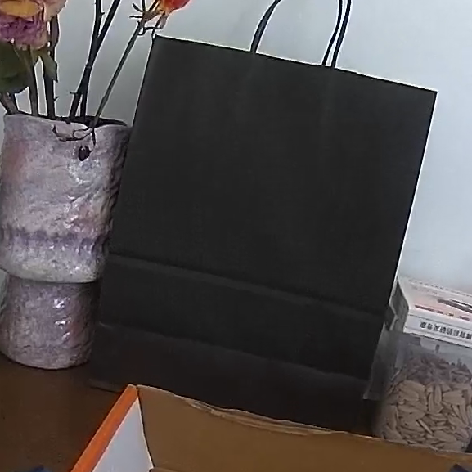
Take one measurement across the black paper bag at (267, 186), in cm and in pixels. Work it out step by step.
Real span ≈ 24.5 cm
Edge pixels: (126, 157), (407, 216)
Apparent span = √((407 - 126)² + (216 - 157)²) = 287 px
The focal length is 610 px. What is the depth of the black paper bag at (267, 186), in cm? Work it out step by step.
Distance from the camera = focal length × real span / apparent span = 610 × 24.5 / 287 = 52.1 cm
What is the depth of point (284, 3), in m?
0.549
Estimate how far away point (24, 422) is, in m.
0.474
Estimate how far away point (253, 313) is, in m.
0.538
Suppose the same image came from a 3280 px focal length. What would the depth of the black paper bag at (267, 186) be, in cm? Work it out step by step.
Distance from the camera = focal length × real span / apparent span = 3280 × 24.5 / 287 = 280.0 cm
